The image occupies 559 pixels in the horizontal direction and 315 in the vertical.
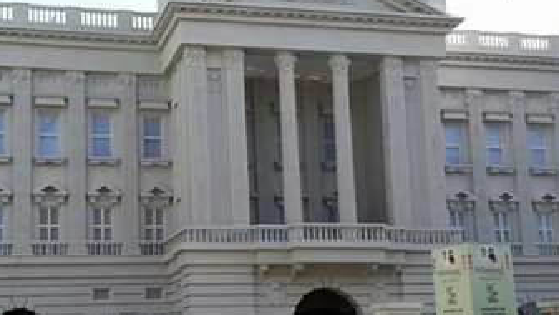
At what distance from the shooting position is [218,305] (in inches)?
1217

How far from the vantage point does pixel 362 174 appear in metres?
37.6

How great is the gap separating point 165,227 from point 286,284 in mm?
5427

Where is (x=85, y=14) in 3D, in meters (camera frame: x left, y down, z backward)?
(6.98, -5.16, -35.29)

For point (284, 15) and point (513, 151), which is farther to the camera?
point (513, 151)

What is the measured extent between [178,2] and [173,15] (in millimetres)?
760

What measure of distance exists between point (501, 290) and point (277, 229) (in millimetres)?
13666

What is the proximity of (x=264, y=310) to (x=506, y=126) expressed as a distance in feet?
48.1

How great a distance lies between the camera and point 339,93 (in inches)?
1343

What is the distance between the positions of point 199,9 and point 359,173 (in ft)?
31.0

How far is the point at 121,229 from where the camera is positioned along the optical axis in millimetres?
34552

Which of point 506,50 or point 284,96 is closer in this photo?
point 284,96

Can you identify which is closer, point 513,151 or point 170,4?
point 170,4

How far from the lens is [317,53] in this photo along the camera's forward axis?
34.2 meters

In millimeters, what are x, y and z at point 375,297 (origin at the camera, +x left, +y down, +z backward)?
(-3179, 4650, -33020)

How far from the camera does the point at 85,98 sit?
34.9 metres

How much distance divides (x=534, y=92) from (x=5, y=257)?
2214cm

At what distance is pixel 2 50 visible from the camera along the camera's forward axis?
1344 inches

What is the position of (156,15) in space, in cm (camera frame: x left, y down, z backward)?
(446, -515, -3575)

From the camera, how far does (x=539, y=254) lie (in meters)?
39.7

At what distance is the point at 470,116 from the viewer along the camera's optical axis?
131ft
